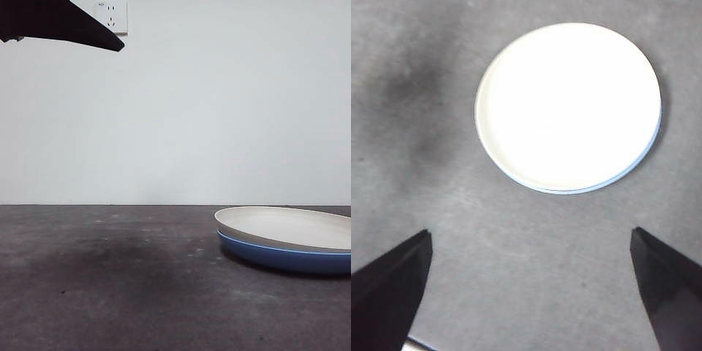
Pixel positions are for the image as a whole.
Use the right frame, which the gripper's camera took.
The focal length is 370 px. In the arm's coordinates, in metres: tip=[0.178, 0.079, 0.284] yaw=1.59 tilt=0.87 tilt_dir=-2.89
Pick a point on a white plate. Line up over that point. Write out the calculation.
White plate: pixel (567, 106)
Going straight down, the gripper lands at: (603, 306)
Gap right in the image ~ -0.022 m
Gap up in the image ~ 0.214 m
Image right, in the arm's axes = (cos(yaw), sin(yaw)) = (cos(1.59), sin(1.59)) = (-0.019, 1.000)
Image up, in the arm's axes = (-sin(yaw), cos(yaw)) = (-1.000, -0.019)
Move = gap right * image right + gap up * image up = -0.022 * (-0.019, 1.000) + 0.214 * (-1.000, -0.019) = (-0.214, -0.026) m
New position = tip + move = (0.178, 0.079) + (-0.214, -0.026) = (-0.036, 0.053) m
Distance to move = sqrt((-0.214)**2 + (-0.026)**2) = 0.216 m
Lined up to begin with (within 0.02 m)? 0.216 >= 0.02, so no
